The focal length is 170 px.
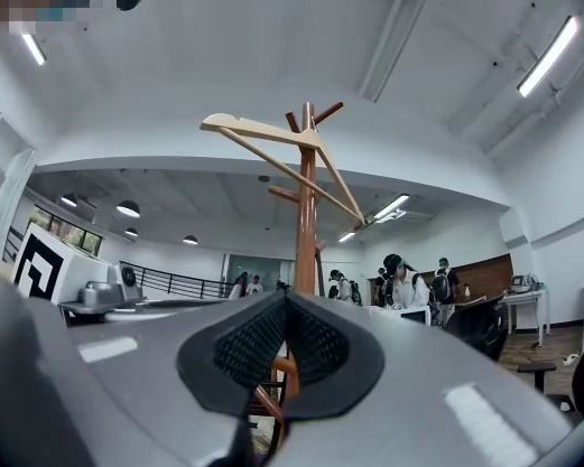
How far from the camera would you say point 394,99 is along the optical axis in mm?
1599

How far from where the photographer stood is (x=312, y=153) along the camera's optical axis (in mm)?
319

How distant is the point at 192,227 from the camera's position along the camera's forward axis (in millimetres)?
6322

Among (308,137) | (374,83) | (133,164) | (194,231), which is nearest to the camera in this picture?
(308,137)

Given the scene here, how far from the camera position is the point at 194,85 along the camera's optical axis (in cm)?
144.7

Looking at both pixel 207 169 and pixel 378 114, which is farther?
pixel 378 114

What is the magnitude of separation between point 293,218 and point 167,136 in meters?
5.109

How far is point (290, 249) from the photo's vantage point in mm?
6570

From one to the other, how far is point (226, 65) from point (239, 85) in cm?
36.2

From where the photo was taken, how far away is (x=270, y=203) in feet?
16.825

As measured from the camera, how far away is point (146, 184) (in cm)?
412.8

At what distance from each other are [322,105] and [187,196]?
5.020 metres

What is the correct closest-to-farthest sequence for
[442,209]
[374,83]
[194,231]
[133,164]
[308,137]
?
[308,137]
[133,164]
[374,83]
[442,209]
[194,231]

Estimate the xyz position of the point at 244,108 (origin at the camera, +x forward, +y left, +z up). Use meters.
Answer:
(1.411, 0.489, 1.286)

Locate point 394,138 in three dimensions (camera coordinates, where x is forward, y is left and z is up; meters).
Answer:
(1.507, -1.138, 1.016)

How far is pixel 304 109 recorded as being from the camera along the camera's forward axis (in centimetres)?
38.0

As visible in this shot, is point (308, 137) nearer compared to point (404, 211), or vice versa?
point (308, 137)

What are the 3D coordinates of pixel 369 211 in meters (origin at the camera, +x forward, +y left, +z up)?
(4.830, -2.355, 0.643)

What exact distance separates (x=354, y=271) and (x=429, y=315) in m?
5.186

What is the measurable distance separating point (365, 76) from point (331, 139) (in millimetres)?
1047

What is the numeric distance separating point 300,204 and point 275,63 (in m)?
2.245

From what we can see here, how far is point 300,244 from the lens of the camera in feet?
0.879

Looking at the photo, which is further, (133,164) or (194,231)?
(194,231)
